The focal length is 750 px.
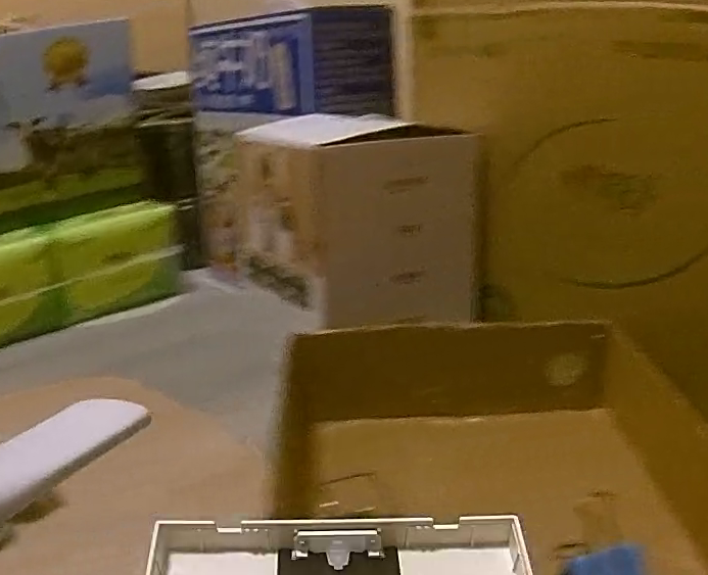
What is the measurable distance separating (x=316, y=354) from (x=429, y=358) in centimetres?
7.2

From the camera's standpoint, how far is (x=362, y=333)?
48.0 cm

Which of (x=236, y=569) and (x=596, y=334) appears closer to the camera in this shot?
(x=236, y=569)

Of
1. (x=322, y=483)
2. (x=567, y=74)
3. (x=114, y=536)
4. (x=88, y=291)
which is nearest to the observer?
(x=114, y=536)

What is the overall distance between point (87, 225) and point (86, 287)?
61mm

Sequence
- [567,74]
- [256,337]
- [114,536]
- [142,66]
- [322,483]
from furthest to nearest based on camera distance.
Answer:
1. [142,66]
2. [256,337]
3. [567,74]
4. [322,483]
5. [114,536]

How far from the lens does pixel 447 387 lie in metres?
0.49

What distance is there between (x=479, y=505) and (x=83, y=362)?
378 millimetres

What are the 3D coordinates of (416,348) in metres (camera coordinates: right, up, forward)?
(0.040, -0.039, 0.485)

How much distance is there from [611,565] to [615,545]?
11mm

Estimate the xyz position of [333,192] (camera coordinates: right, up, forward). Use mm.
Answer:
(-13, 62, 491)

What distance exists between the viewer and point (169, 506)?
415 millimetres

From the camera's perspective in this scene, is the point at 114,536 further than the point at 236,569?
Yes

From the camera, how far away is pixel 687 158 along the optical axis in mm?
419

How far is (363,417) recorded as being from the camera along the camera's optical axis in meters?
0.50

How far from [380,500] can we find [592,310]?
0.20m

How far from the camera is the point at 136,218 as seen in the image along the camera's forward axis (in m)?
0.74

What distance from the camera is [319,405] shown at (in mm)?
492

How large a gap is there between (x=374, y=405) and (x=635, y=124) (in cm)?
24.7

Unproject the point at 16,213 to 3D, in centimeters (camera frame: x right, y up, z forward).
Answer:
(-33.5, 8.6, 71.7)

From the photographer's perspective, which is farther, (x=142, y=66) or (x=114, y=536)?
(x=142, y=66)

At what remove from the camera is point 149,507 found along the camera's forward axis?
41.5 centimetres

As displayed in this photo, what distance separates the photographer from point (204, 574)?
146 mm
